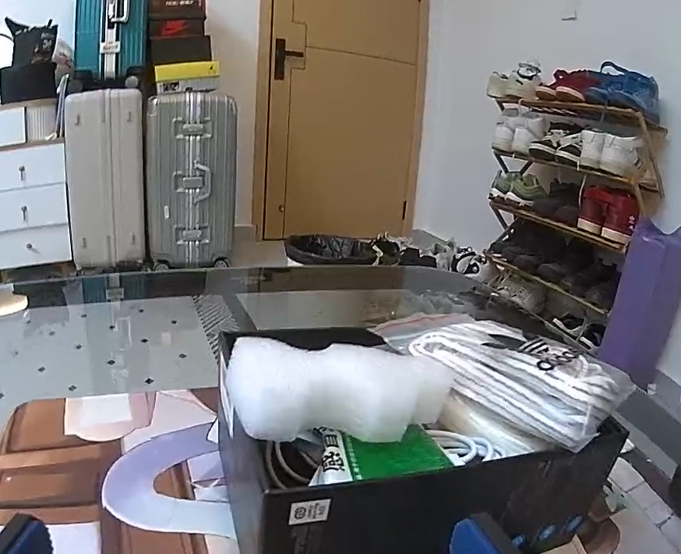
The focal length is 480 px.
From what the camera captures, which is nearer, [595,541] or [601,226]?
[595,541]

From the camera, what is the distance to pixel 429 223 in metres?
2.66

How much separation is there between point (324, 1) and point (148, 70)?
1049 millimetres

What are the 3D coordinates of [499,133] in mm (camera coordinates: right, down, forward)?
(618, -566, 1716)

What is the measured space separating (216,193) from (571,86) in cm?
136.8

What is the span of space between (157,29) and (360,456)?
6.454 ft

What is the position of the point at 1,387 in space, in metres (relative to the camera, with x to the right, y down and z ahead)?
(-0.244, 0.071, 0.277)

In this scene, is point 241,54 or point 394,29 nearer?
point 241,54

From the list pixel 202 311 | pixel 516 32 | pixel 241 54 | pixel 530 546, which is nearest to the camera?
pixel 530 546

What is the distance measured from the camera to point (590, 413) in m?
0.17

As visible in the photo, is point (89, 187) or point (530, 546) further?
point (89, 187)

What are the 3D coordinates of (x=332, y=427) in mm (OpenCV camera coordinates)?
(-2, 57, 176)

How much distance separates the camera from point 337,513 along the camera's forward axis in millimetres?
144

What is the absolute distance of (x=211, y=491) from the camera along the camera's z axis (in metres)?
0.22

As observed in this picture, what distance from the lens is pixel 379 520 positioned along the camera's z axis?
0.15m

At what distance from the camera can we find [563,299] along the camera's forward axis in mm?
1699

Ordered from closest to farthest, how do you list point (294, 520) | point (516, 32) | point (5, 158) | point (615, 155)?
point (294, 520) → point (615, 155) → point (5, 158) → point (516, 32)

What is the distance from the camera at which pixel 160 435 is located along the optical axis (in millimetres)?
254

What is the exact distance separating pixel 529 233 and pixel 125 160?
5.123 ft

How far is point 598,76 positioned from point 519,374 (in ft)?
5.26

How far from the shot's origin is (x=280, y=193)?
244.1cm

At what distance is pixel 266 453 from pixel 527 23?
88.66 inches

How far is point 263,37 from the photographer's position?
2.13 m
